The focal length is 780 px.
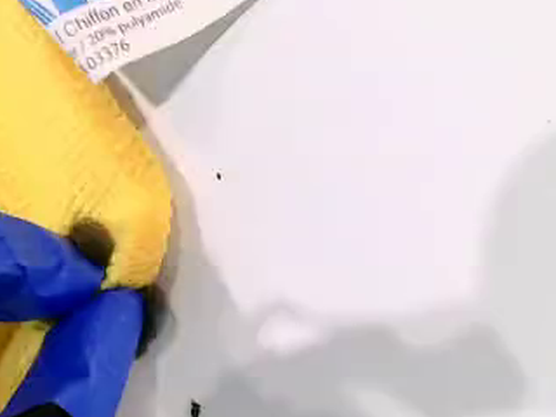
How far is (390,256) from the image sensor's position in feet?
0.484

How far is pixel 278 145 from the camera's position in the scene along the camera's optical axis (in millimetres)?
153

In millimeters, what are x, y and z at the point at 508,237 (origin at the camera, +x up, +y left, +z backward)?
(-5, -39, -141)

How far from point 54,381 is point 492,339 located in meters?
0.077

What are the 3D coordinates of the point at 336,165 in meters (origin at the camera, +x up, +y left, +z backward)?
(0.008, -0.011, -0.150)

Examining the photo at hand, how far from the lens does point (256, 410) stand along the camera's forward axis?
16.1cm

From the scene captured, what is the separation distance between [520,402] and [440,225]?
0.110 ft

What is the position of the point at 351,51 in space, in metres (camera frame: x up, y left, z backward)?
(0.029, -0.013, -0.147)

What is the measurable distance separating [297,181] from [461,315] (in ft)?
0.126

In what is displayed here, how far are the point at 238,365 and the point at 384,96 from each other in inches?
2.41

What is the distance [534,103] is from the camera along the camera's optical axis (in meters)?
0.137

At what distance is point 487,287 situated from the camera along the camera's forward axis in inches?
5.61

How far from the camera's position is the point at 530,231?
0.140 m

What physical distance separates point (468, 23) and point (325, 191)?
0.039 metres

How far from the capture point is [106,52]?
143mm

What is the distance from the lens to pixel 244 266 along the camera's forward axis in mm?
158

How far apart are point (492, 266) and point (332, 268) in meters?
0.028

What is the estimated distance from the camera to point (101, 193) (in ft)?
0.470
